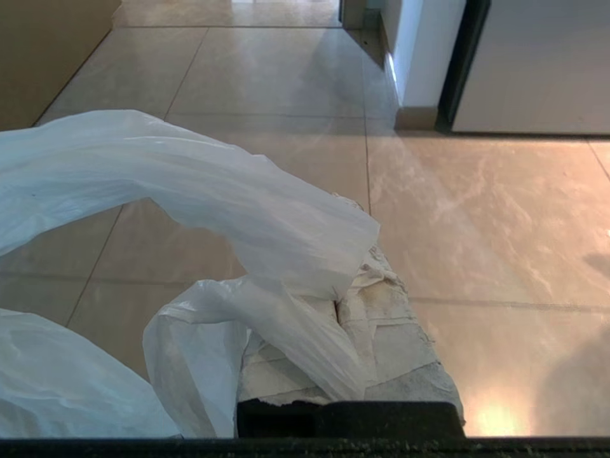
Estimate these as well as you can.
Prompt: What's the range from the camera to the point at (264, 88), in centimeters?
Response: 137.1 centimeters

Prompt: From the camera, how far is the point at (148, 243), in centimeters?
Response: 93.0 centimeters

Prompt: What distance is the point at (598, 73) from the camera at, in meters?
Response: 1.039 meters

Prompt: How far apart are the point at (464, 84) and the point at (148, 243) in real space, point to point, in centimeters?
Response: 88.0 centimeters

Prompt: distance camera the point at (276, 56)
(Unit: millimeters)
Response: 1512 millimeters

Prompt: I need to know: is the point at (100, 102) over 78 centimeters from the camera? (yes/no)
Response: yes

